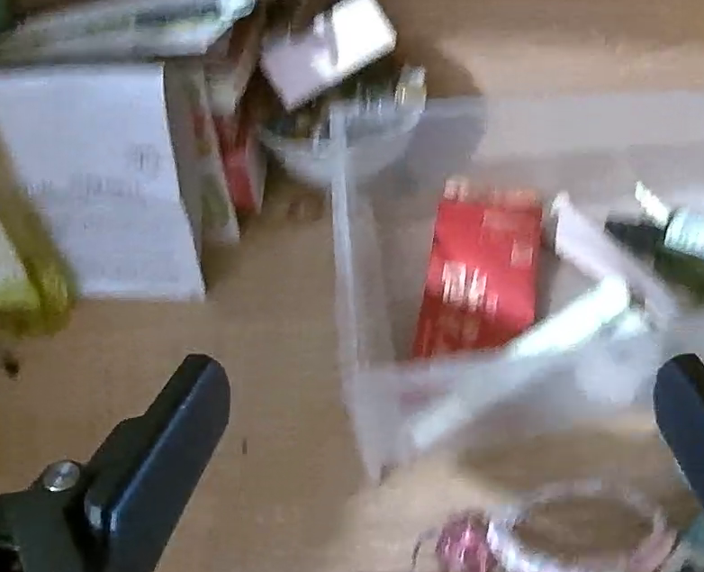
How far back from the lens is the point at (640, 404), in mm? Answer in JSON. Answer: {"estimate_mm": 213}
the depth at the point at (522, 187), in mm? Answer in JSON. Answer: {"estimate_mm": 311}
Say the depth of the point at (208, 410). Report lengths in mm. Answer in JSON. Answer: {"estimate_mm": 108}
